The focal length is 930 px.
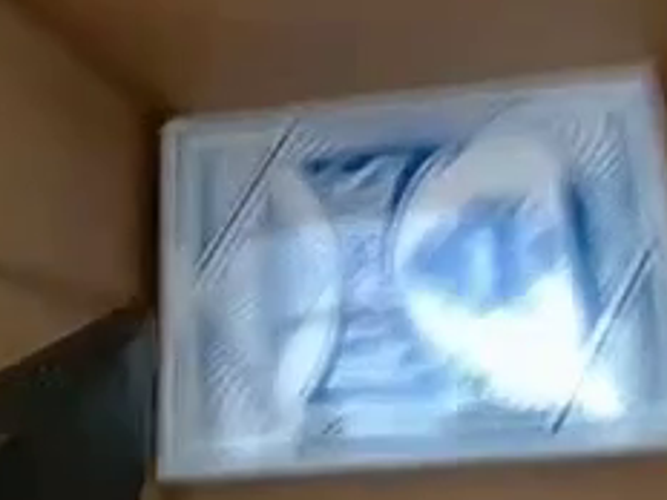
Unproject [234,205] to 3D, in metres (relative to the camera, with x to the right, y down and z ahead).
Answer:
(-0.019, -0.009, 0.185)

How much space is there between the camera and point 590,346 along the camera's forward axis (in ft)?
0.54

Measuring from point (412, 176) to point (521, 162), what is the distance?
0.02 meters

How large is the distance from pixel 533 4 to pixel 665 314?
6.0 centimetres

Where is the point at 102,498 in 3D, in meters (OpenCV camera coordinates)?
(-0.021, 0.023, 0.089)

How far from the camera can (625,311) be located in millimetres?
165

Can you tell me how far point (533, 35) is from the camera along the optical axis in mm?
161

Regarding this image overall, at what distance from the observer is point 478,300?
0.17 metres

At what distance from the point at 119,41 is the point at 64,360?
0.09 metres

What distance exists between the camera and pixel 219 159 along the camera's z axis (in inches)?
7.39

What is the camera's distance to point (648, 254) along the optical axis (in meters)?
0.17

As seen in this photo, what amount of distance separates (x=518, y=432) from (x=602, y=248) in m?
0.04

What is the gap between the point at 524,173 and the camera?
17.3 cm

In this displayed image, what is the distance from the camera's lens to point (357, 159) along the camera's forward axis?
0.18 m

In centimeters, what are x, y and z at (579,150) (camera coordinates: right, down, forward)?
(4.6, -1.9, 17.2)

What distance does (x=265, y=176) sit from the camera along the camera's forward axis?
0.18m

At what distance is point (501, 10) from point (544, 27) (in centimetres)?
1.1
